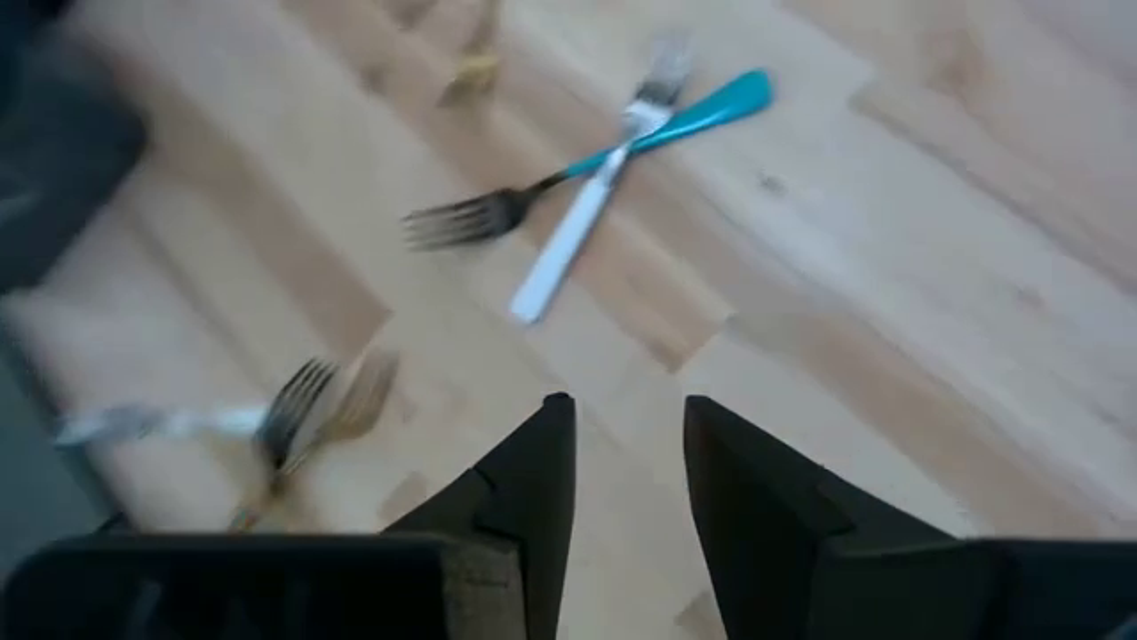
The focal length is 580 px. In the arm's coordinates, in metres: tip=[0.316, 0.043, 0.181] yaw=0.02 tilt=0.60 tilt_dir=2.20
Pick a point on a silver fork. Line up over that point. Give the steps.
Silver fork: pixel (649, 112)
Spot straight below the gripper: (739, 404)
Gap right in the image ≈ -0.041 m
Gap up in the image ≈ 0.151 m
Image right, in the arm's axes = (cos(yaw), sin(yaw)) = (cos(0.02), sin(0.02)) = (1.000, 0.020)
Image up, in the arm's axes = (-sin(yaw), cos(yaw)) = (-0.020, 1.000)
Move = gap right × image right + gap up × image up = -0.041 × (1.000, 0.020) + 0.151 × (-0.020, 1.000) = (-0.044, 0.150) m
Target = tip + move = (0.316, 0.043) + (-0.044, 0.150) = (0.272, 0.193) m
Length of the move = √((-0.044)² + 0.150²) = 0.156 m
Lined up already (within 0.02 m)? 0.156 ≥ 0.02, so no
